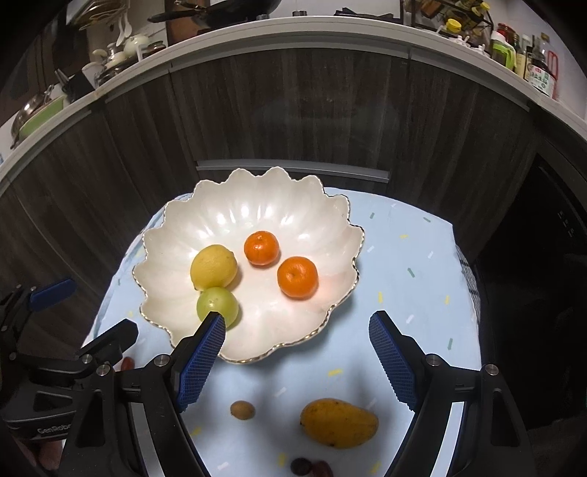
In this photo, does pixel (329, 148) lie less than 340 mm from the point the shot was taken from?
No
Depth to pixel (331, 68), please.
36.1 cm
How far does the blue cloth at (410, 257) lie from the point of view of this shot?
30.2 cm
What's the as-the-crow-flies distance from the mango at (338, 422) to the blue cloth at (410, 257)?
24.2 cm
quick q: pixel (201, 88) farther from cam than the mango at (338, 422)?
Yes
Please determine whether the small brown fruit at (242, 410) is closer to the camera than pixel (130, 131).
Yes
